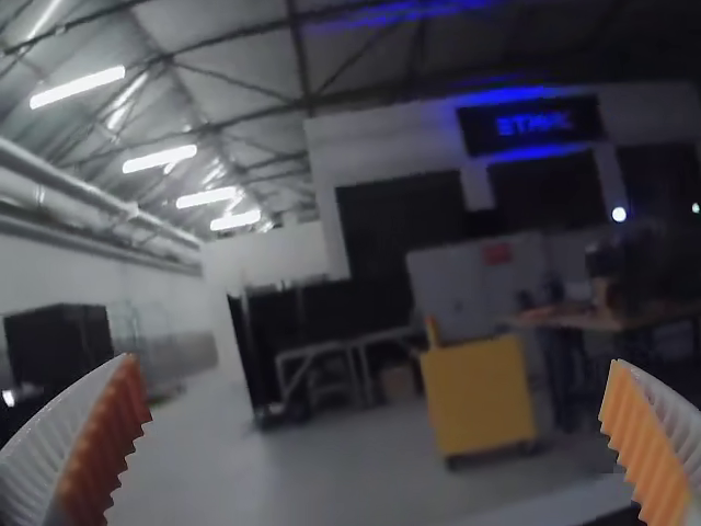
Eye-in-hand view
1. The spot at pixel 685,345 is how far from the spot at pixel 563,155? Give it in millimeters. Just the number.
1221
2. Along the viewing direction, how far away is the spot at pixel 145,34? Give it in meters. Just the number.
1.870
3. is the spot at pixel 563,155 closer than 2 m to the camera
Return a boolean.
False
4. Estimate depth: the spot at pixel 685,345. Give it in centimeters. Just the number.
213.0
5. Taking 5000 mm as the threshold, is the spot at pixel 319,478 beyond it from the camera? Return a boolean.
False
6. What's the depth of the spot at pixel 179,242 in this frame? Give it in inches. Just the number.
138.8
